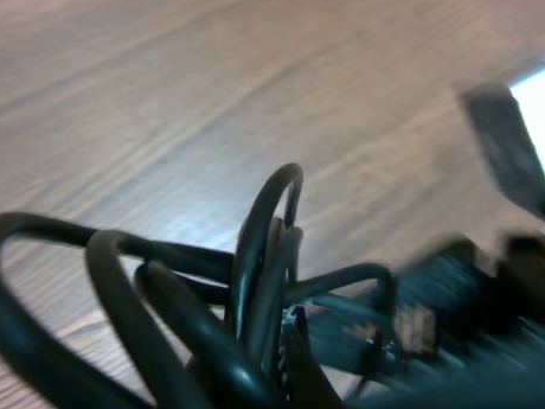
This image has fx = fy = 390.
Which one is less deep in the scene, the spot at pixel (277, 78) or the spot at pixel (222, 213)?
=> Pretty sure it's the spot at pixel (222, 213).
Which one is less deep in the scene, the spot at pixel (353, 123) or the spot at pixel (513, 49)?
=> Pretty sure it's the spot at pixel (353, 123).
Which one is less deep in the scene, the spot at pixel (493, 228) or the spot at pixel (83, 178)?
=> Pretty sure it's the spot at pixel (83, 178).
